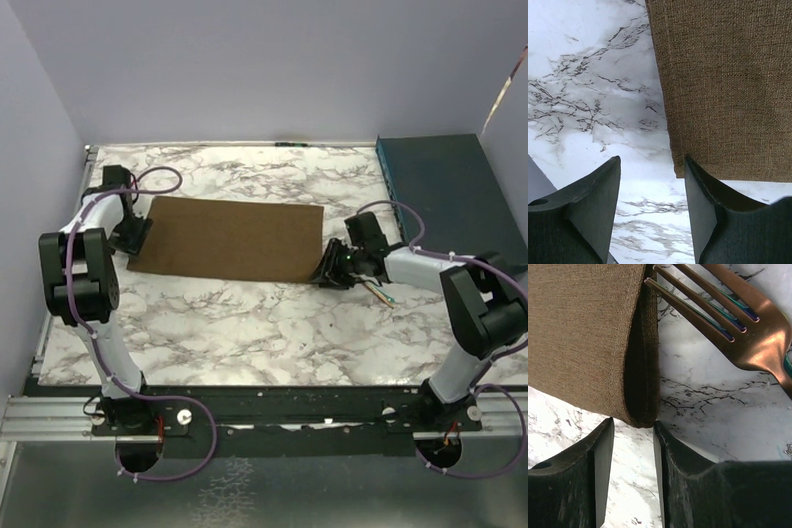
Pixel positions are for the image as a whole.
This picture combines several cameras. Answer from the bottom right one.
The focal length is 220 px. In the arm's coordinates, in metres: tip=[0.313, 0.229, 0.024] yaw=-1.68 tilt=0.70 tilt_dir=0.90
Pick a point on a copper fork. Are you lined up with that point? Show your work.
Copper fork: pixel (749, 330)
Where the gripper would land if it went straight down: (642, 417)
Gap right in the image ≈ 0.060 m
Gap up in the image ≈ 0.070 m
Image right, in the arm's axes = (cos(yaw), sin(yaw)) = (cos(-1.68), sin(-1.68)) = (-0.109, -0.994)
Image up, in the arm's axes = (-sin(yaw), cos(yaw)) = (0.994, -0.109)
Move = gap right * image right + gap up * image up = 0.060 * (-0.109, -0.994) + 0.070 * (0.994, -0.109) = (0.063, -0.067) m
Target = tip + move = (0.313, 0.229) + (0.063, -0.067) = (0.376, 0.162) m
Length of the move = sqrt(0.063^2 + (-0.067)^2) = 0.092 m
Lined up (within 0.02 m)? 0.092 >= 0.02, so no
